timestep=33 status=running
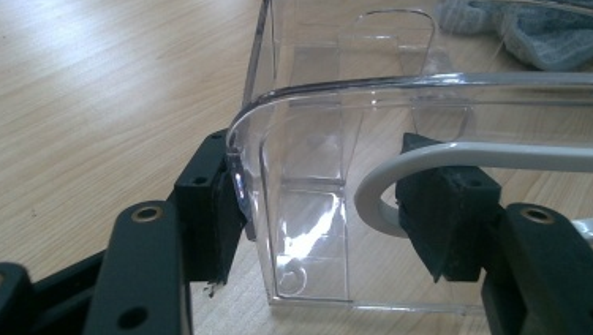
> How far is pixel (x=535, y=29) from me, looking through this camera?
318 mm
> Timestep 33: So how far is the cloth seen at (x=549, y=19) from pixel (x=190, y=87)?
336 mm
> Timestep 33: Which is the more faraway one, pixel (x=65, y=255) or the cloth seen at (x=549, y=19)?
The cloth seen at (x=549, y=19)
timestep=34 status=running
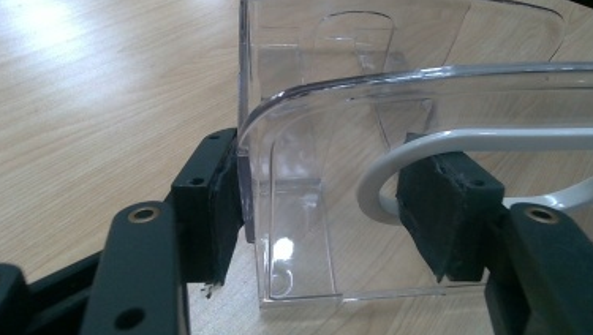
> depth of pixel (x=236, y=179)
96 mm
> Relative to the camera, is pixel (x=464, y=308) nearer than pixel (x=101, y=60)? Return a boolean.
True
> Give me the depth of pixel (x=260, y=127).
88 mm
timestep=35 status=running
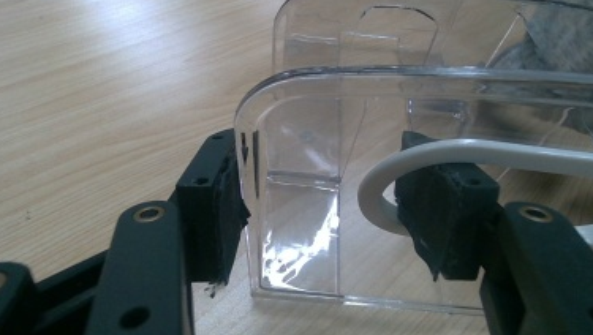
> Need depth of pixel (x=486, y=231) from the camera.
77 mm
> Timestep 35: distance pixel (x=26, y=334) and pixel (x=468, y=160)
97 mm
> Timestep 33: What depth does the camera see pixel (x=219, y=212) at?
82 mm
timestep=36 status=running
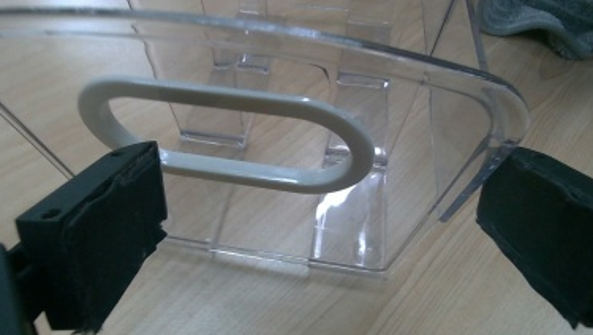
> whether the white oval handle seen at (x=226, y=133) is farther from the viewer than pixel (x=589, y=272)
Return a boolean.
True
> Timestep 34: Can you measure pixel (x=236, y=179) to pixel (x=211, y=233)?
19 mm
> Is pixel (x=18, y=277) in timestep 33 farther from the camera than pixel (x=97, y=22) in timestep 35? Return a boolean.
False
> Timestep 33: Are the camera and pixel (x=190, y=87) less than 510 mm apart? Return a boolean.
True
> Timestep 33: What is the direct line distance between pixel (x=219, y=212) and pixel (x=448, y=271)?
58 mm
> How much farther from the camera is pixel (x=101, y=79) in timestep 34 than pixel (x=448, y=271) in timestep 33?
192 mm
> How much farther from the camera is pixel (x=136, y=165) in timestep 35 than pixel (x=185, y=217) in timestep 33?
144 mm
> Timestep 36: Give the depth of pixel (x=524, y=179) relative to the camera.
77 mm
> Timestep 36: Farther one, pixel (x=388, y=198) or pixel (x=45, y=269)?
Pixel (x=388, y=198)
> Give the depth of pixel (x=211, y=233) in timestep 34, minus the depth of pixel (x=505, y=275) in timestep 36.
-107 mm
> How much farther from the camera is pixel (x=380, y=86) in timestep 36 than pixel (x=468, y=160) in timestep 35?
187 mm
